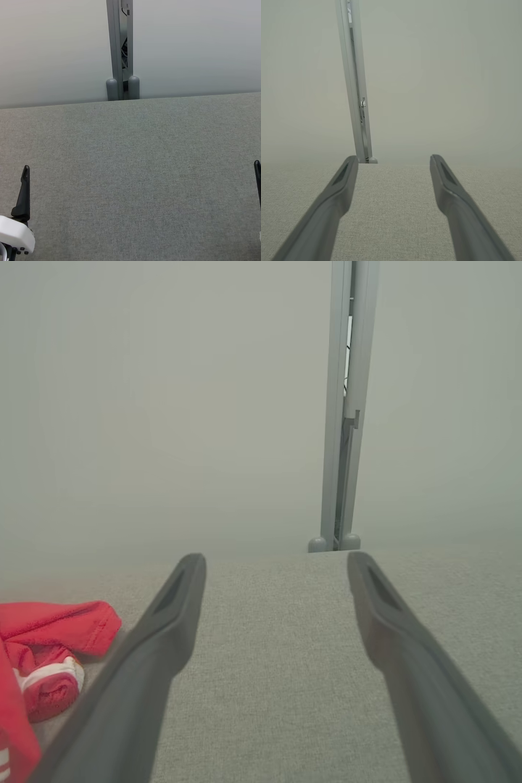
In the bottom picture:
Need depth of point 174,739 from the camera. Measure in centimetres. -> ~23.5 centimetres
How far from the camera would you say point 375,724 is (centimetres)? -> ~23.5 centimetres
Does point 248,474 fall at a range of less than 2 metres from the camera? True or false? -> true
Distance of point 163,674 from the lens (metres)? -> ~0.075 metres
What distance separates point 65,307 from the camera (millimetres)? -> ~565 millimetres
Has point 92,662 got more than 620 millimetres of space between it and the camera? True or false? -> false
